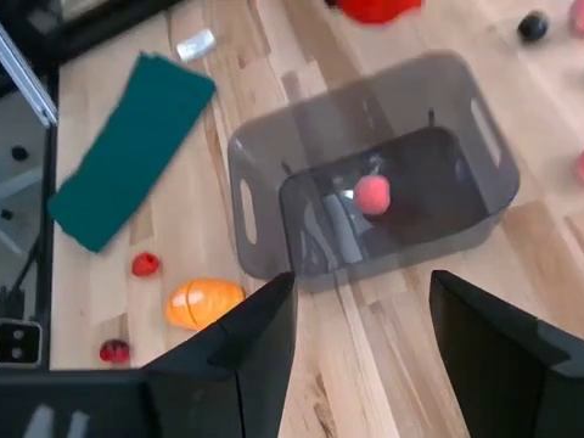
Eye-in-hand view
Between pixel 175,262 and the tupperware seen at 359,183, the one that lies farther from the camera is pixel 175,262.
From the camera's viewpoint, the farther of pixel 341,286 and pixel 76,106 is pixel 76,106.
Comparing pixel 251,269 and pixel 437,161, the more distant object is pixel 437,161.
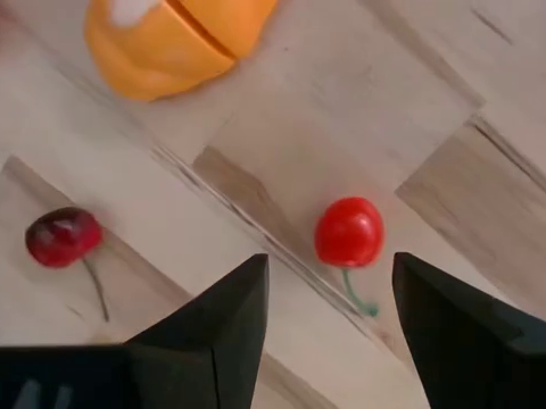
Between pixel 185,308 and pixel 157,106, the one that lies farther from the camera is pixel 157,106.
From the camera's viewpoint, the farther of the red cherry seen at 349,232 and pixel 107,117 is pixel 107,117.
